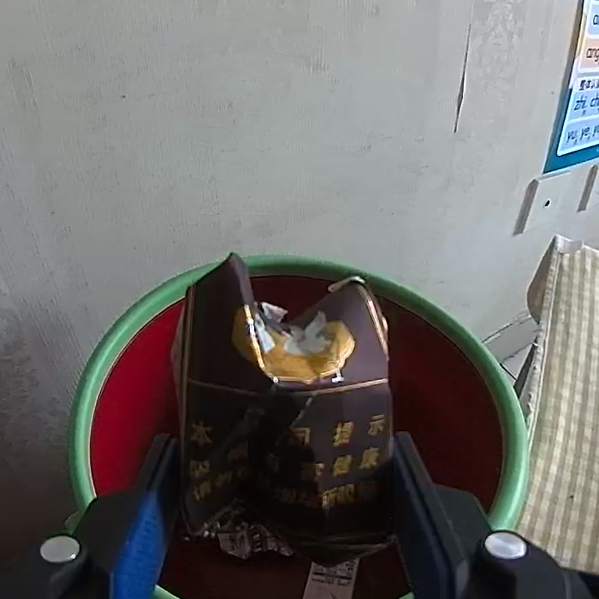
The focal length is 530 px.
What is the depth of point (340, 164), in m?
0.444
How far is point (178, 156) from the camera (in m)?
0.362
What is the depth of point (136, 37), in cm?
29.0
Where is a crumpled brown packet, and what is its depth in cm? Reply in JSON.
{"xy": [284, 410], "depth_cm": 9.1}
